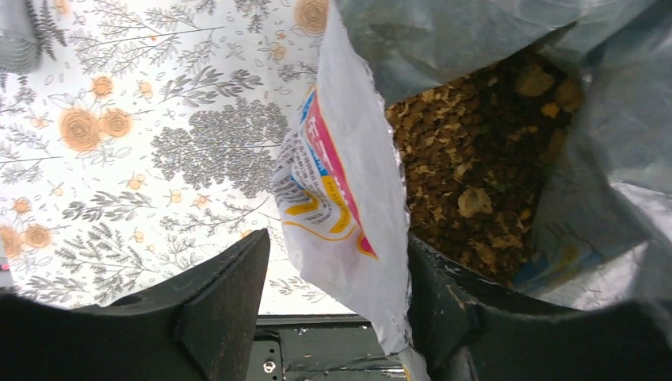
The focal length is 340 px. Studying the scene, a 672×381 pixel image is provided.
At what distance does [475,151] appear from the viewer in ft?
0.73

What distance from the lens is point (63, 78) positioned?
352mm

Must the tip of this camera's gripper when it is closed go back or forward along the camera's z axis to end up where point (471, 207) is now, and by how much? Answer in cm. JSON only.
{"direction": "forward", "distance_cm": 8.4}

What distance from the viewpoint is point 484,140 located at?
22.1cm

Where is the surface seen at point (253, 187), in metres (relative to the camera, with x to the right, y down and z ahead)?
(-0.094, -0.007, 0.378)

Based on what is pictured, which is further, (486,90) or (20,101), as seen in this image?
(20,101)

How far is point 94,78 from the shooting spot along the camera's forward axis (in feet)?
1.15

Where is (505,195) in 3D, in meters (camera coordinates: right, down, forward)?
(0.112, 0.001, 0.227)

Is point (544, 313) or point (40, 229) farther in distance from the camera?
point (40, 229)

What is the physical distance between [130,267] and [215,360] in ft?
1.27

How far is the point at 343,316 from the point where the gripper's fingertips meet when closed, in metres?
0.30

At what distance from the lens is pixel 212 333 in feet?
0.27

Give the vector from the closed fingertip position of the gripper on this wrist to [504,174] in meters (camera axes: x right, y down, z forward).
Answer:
(0.112, -0.032, 0.074)

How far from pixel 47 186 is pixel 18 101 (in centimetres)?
9.4

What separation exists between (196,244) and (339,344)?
8.36 inches

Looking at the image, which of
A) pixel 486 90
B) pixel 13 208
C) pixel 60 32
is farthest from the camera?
pixel 13 208

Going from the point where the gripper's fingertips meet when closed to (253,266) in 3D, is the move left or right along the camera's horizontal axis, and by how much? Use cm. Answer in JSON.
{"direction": "left", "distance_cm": 2.8}

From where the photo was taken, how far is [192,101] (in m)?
0.36

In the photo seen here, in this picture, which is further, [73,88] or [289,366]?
[289,366]

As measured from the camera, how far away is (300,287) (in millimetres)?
407

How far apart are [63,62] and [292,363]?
1.399 feet

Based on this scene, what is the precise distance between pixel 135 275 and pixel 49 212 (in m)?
0.12

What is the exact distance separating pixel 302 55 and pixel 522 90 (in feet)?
0.71

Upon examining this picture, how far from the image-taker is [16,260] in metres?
0.40

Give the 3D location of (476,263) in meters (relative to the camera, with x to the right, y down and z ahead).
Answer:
(0.099, 0.049, 0.242)

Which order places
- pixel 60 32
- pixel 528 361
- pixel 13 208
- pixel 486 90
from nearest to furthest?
pixel 528 361
pixel 486 90
pixel 60 32
pixel 13 208

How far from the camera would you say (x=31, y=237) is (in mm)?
396
